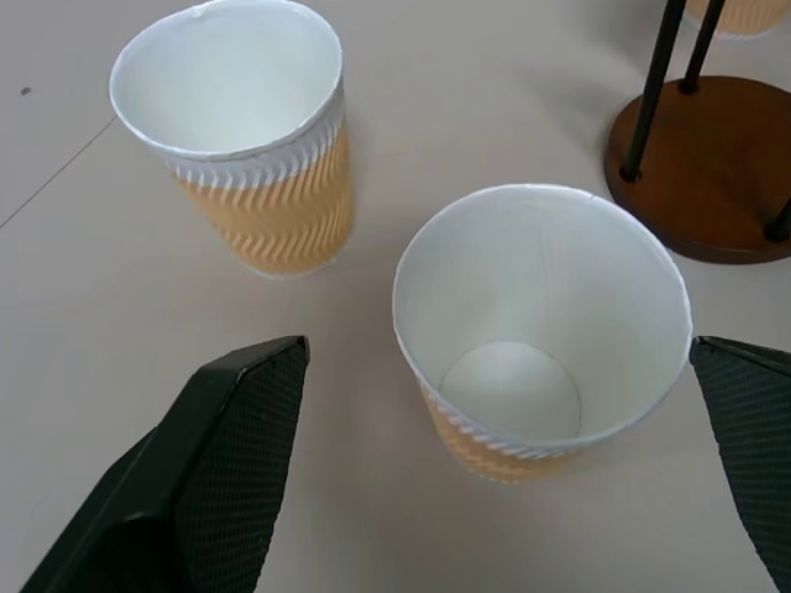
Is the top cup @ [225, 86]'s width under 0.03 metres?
No.
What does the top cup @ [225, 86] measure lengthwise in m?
0.097 metres.
